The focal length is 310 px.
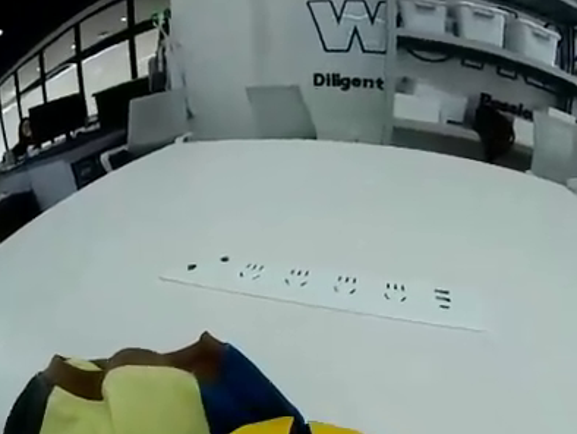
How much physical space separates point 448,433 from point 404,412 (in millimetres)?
30

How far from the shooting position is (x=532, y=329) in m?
0.185

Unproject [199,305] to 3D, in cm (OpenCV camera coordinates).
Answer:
(-7.2, 7.0, 23.5)

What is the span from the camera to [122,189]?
55.3cm

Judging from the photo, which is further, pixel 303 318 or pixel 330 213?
pixel 330 213

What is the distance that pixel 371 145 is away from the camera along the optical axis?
75.2 centimetres

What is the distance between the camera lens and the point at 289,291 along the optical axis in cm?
24.7

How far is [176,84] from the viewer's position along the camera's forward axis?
211.1 cm

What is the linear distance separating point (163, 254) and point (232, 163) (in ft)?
1.161

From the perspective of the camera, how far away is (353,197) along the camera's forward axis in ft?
1.409

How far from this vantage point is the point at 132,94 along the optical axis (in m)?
2.742

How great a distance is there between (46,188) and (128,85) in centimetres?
155.4

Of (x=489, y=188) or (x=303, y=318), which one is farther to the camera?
(x=489, y=188)

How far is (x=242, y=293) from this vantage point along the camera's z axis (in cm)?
24.6

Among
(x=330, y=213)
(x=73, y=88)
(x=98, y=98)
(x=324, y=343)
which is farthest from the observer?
(x=73, y=88)

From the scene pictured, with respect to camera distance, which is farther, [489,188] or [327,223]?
[489,188]

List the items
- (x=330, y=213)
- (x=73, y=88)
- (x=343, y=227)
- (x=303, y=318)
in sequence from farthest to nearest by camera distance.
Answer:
(x=73, y=88)
(x=330, y=213)
(x=343, y=227)
(x=303, y=318)

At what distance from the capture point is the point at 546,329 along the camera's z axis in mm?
182

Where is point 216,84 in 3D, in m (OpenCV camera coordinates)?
(-0.531, -1.021, 2.148)

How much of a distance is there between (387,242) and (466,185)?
0.300 metres

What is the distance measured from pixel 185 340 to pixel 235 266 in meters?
0.097

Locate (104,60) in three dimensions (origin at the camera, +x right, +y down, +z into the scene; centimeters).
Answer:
(-223.7, -209.6, 303.8)
